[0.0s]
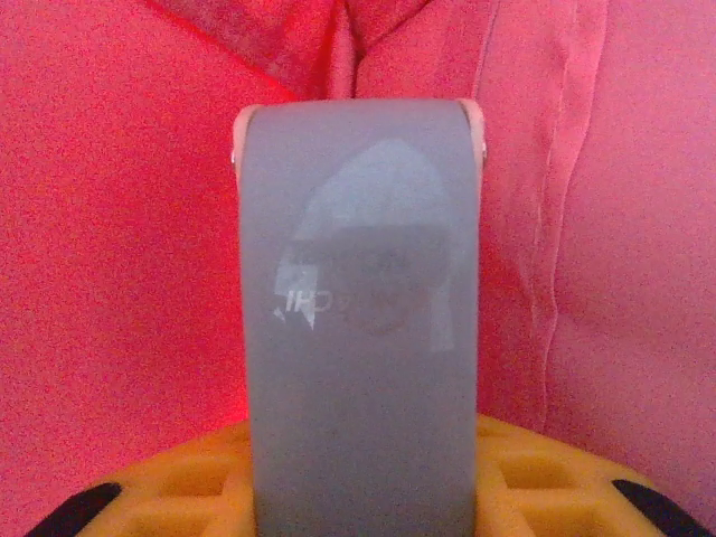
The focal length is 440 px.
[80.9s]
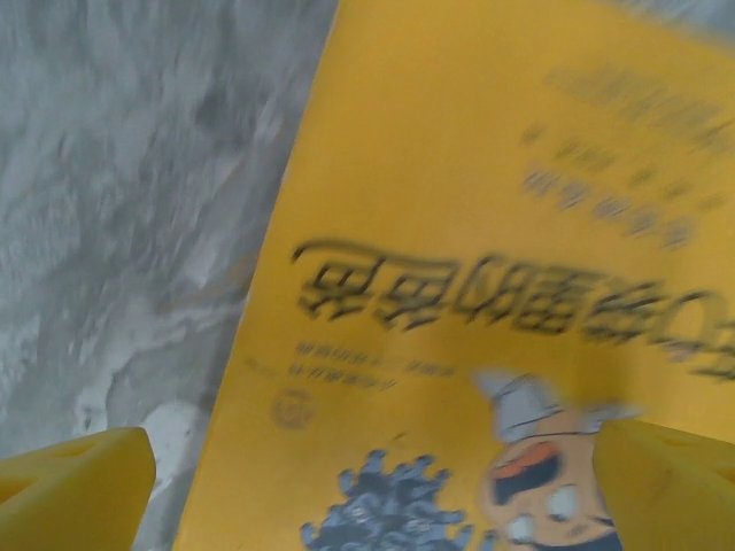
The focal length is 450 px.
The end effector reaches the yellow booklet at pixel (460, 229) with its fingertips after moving 23 millimetres to the right, 33 millimetres up and 42 millimetres forward.
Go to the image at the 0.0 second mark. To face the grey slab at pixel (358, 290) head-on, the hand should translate 1 millimetre to the left and 44 millimetres up.
